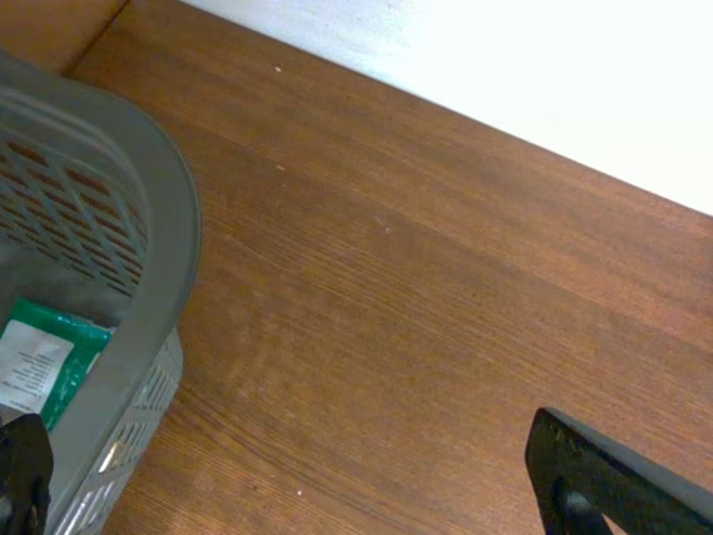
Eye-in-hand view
Measured from the fingertips, the grey basket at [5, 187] is 0.282 m away.
